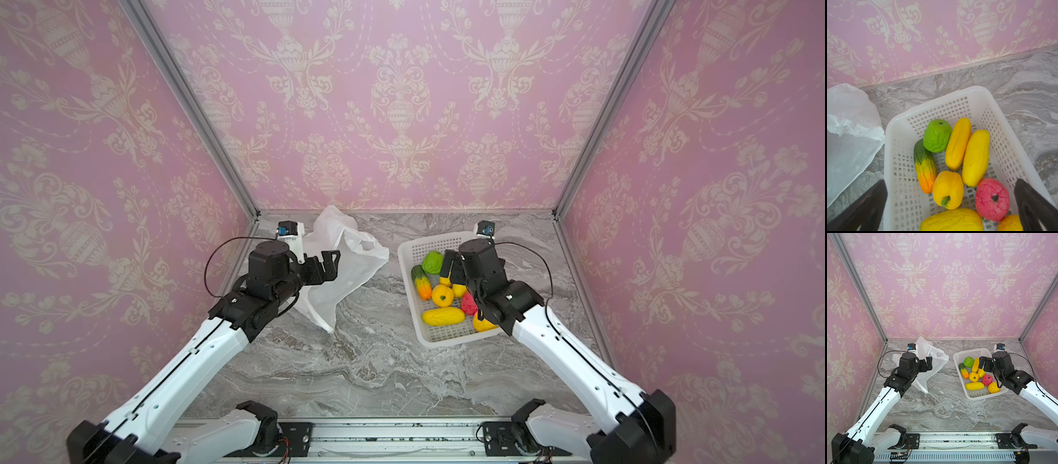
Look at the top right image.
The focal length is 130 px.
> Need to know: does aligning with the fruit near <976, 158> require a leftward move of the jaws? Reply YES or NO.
NO
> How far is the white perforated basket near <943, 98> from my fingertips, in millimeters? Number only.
250
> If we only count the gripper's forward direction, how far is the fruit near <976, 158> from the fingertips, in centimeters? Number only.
15.1
